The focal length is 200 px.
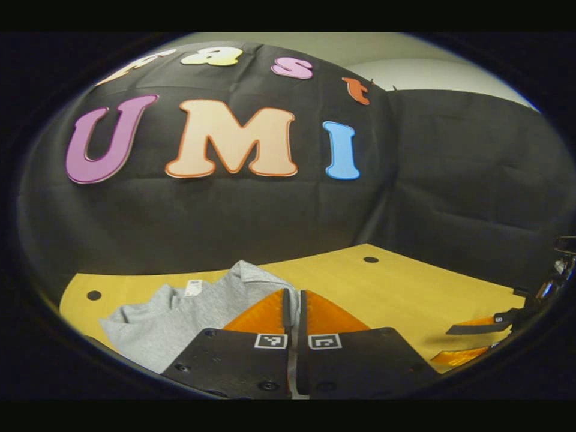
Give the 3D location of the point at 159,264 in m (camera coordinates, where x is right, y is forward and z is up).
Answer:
(-0.407, 0.485, -0.169)

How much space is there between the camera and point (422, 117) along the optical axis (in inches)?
24.60

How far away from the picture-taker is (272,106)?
1.672 ft

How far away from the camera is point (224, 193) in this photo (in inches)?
20.15

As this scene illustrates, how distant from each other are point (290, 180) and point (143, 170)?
448mm

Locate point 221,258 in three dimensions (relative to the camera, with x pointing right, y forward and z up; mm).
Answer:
(-202, 539, -145)

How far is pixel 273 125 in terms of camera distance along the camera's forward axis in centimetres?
52.1

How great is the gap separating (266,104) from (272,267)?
58.3 centimetres

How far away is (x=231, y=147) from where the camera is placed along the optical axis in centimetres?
49.0

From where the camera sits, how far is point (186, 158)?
17.79 inches

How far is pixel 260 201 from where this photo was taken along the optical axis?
543 mm

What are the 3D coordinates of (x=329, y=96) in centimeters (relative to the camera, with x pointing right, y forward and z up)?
(14.5, 56.5, 50.2)

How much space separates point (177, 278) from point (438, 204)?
3.501 ft

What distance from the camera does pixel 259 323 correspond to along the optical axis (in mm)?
81

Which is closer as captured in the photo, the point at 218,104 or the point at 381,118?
the point at 218,104

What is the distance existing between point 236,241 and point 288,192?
0.741 ft

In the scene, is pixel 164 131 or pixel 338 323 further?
pixel 164 131

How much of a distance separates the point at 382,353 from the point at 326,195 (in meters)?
0.609

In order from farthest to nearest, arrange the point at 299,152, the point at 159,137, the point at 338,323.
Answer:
the point at 299,152, the point at 159,137, the point at 338,323

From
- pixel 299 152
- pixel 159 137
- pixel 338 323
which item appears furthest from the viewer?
pixel 299 152

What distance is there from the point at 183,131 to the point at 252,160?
0.232 metres

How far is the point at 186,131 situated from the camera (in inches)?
17.06

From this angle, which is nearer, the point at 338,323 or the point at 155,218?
the point at 338,323
